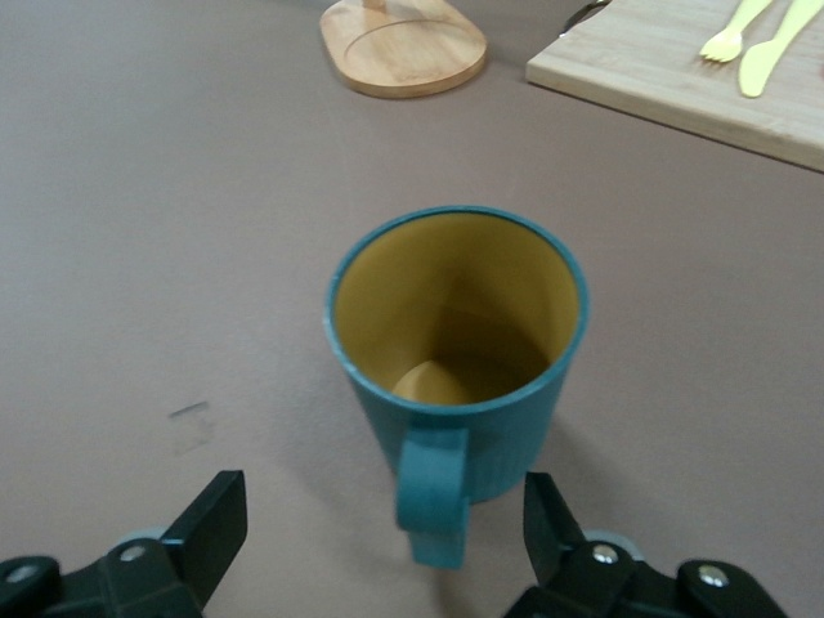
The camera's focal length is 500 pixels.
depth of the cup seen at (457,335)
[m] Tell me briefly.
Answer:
The depth is 0.240 m.
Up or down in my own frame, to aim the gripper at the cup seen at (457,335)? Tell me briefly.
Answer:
Move up.
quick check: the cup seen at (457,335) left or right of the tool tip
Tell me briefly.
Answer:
Going by the photo, right.
